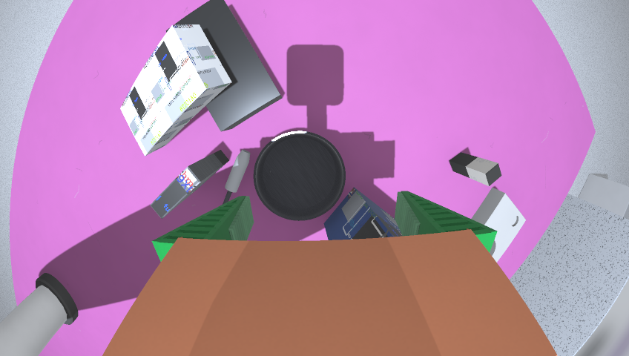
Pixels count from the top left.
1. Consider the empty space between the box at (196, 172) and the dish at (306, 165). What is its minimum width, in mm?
24 millimeters
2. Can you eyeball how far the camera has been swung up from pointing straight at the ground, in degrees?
15 deg
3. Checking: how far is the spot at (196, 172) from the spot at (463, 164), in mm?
208 millimeters
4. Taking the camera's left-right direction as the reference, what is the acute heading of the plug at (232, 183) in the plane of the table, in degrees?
64 deg
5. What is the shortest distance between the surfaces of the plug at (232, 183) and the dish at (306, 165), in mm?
8 millimeters
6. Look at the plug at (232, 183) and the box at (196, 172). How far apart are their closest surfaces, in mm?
5 millimeters
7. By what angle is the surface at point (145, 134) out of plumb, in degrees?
61 deg
